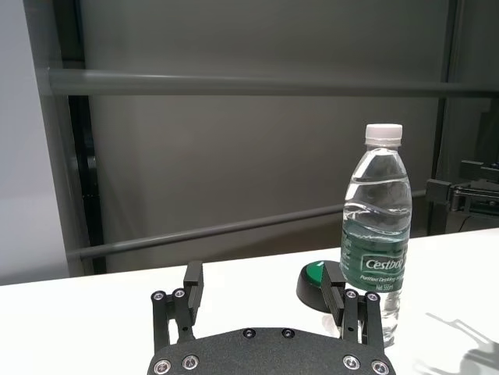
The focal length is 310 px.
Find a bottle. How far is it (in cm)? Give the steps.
Position in the image: (378, 201)
Opposite edges: (342, 230), (408, 237)
Size in the image = sqrt((408 - 342)^2 + (237 - 230)^2) = 66 px
Real size ≈ 5.9 cm
Distance from the camera = focal length * real size / size in the image = 310 * 5.9 / 66 = 27.7 cm
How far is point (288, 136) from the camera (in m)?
0.962
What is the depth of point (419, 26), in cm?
108.8
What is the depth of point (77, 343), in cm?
31.6
